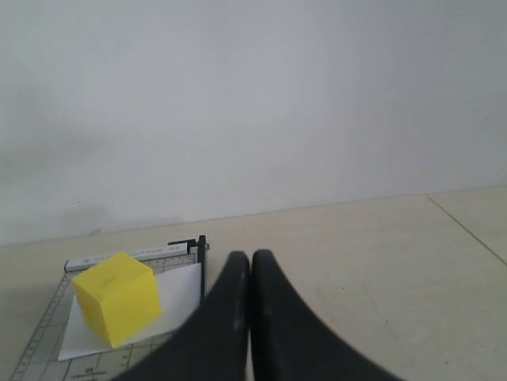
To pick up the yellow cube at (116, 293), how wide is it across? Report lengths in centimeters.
8.7 cm.

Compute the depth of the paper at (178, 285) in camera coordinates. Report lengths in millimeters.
472 mm.

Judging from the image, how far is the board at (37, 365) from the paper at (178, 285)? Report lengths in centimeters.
15.8 cm.

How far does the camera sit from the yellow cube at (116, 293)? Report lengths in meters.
0.380 m.

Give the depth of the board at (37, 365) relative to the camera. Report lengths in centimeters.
38.0 cm.

